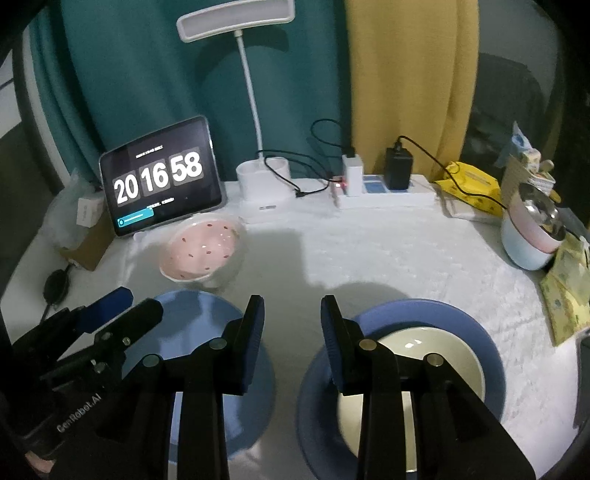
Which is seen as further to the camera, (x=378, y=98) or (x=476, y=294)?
(x=378, y=98)

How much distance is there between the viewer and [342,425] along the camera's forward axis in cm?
11.7

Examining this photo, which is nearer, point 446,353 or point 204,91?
point 446,353

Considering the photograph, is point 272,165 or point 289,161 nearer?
point 272,165

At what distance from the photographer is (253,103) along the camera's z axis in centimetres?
29.9

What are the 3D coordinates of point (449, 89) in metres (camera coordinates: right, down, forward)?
(0.252, -0.241, 0.236)

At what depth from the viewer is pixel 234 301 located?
0.902ft

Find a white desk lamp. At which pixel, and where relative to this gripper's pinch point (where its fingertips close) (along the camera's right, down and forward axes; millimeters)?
[261, 181], offset (-51, -135, 238)

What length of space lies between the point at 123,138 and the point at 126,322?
18.82 inches

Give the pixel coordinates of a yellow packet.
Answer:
(468, 181)

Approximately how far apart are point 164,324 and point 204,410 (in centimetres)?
23.0

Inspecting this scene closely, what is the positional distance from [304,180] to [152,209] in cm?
30.3

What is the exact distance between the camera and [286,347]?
0.227 meters

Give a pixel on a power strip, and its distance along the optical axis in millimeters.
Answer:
(383, 192), 356 millimeters

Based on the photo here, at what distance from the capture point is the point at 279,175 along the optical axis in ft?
1.154

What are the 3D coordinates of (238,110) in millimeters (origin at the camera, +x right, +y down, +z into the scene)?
(-93, -223, 335)

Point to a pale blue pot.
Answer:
(521, 249)

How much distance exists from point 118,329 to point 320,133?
409 mm

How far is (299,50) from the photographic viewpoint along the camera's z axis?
0.267 m

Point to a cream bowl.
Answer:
(442,350)

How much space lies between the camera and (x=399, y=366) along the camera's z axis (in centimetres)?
6.9

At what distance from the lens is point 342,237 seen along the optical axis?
33.1 cm
